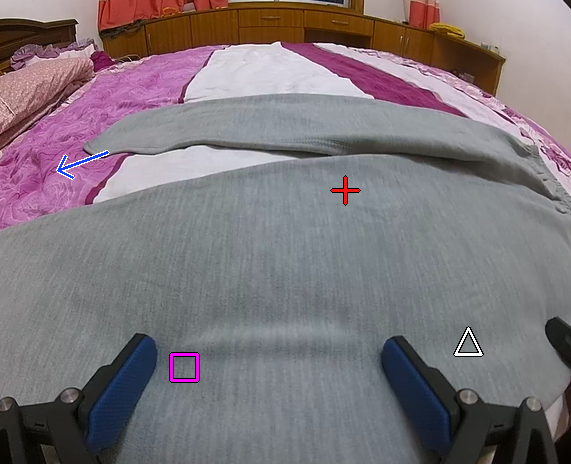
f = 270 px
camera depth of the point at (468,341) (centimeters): 9.6
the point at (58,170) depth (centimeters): 19.3
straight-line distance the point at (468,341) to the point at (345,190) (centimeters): 10.9
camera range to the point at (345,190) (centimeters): 16.1
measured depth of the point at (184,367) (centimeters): 8.5
